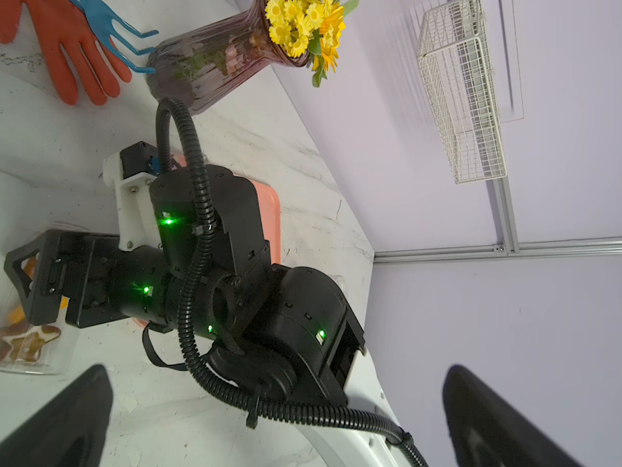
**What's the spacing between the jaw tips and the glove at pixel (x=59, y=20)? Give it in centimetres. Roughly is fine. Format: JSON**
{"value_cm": 43}

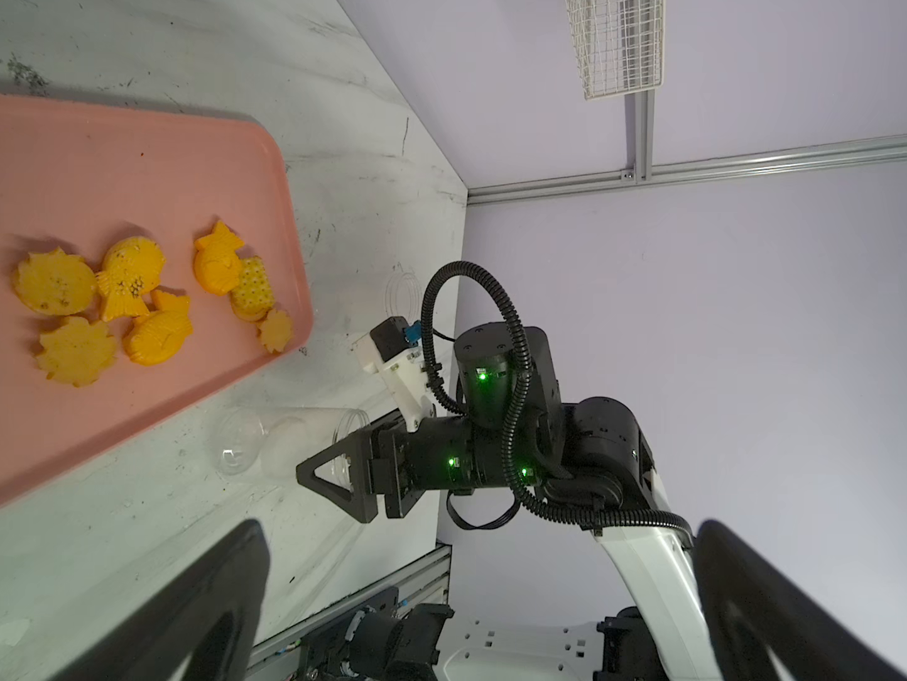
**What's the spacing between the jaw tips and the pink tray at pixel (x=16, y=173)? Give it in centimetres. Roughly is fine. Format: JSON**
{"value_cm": 36}

